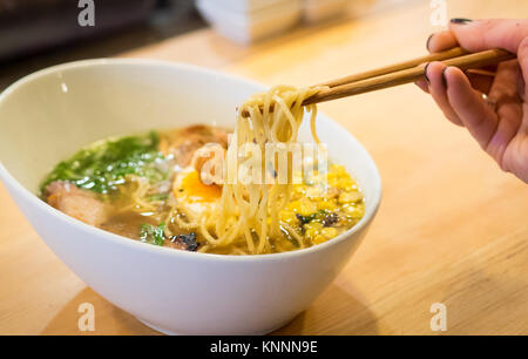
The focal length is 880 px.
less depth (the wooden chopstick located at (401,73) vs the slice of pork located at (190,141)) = The wooden chopstick
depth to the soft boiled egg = 63.1cm
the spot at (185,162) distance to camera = 66.3cm
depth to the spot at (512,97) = 63.5cm
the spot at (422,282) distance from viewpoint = 60.5cm
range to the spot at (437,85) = 55.9cm
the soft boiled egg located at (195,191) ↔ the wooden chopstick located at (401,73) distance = 17.8cm
